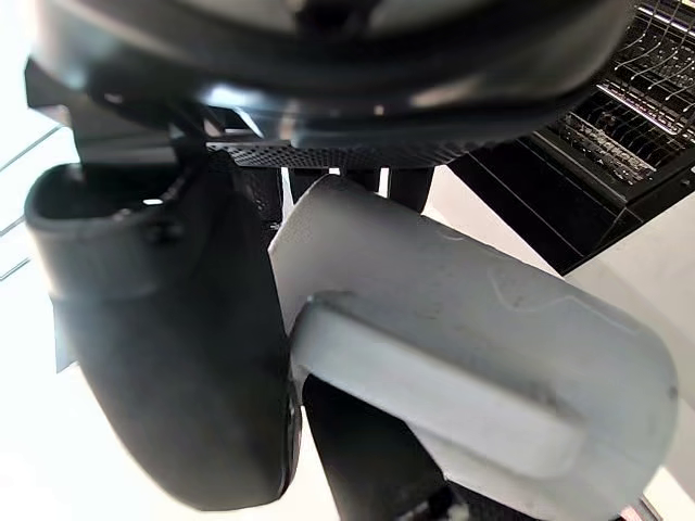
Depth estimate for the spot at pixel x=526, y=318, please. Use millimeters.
81mm
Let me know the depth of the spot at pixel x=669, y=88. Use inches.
13.9in
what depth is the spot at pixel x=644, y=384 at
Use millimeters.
78mm
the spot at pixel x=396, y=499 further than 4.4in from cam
no
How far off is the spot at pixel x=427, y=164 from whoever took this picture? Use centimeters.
8.0cm
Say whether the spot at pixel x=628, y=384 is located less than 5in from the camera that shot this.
yes
